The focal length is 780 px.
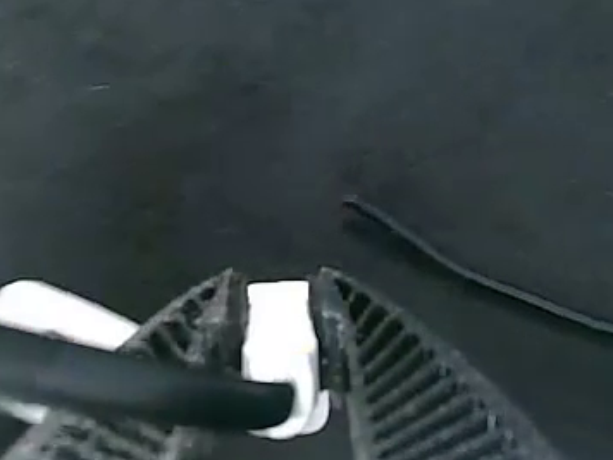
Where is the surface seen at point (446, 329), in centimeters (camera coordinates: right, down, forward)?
(3.9, 2.8, 21.6)

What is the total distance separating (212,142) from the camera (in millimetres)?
227

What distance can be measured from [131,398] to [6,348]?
16mm

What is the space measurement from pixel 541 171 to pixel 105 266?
12.6 cm

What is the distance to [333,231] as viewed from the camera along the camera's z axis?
22.1 centimetres

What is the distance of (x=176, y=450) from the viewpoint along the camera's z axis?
92 mm

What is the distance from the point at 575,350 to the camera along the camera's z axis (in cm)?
21.4

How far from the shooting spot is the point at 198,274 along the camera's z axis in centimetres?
22.1

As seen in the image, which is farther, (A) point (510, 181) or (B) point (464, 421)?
(A) point (510, 181)

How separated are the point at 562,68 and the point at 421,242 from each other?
6.7 centimetres

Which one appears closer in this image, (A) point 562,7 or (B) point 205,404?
(B) point 205,404

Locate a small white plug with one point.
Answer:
(278, 329)

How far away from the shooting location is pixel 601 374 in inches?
8.37

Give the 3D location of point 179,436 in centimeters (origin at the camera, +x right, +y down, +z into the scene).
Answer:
(-1.5, 2.4, 9.4)

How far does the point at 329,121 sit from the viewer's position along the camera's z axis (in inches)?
8.91

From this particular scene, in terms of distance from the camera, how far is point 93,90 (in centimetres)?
23.0

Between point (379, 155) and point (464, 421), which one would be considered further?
point (379, 155)

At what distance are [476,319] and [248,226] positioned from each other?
0.069m
